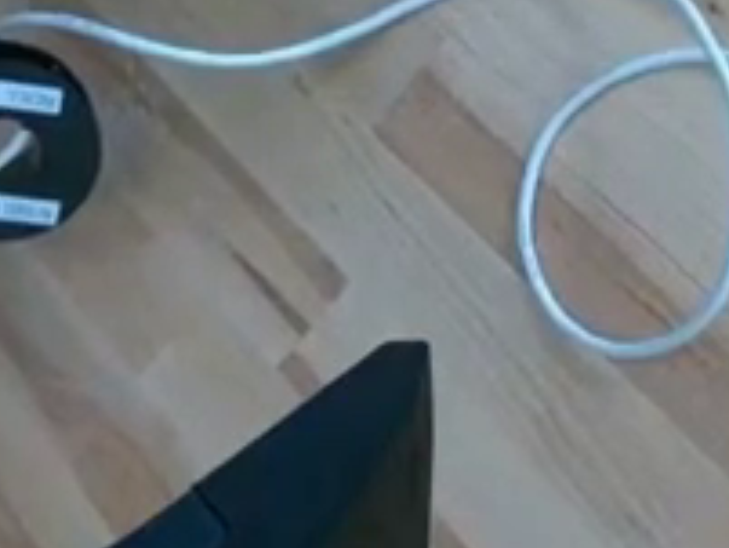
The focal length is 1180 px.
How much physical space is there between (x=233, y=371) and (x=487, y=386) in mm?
97

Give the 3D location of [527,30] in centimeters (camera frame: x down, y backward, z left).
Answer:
(-8.5, -40.2, -5.8)

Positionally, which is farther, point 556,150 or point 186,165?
point 186,165

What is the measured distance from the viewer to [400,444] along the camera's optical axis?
8.8cm

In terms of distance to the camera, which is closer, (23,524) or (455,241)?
(455,241)

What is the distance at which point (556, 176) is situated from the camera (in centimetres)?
39.2

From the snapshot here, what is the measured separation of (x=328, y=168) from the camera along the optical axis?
1.406 ft

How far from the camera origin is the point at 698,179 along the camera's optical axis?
372 mm

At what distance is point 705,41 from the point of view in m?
0.374

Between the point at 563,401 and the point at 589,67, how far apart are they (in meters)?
0.113

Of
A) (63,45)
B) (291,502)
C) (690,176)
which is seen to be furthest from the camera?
(63,45)

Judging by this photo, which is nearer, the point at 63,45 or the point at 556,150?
the point at 556,150

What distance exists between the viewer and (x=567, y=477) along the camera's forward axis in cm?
38.0

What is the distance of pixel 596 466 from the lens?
0.377m

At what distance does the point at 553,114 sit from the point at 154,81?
163 millimetres

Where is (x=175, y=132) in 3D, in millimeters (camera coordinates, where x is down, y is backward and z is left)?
(-55, -458, 71)

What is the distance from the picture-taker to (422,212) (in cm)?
41.1

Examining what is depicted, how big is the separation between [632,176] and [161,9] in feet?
0.668

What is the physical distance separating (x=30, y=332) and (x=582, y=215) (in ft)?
0.735

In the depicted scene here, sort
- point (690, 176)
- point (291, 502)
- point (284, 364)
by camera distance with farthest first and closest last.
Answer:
point (284, 364)
point (690, 176)
point (291, 502)

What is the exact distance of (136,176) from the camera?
1.522ft

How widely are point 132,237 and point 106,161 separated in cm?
3.4

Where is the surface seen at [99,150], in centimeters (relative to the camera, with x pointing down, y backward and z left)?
(-4.6, -44.5, 9.6)
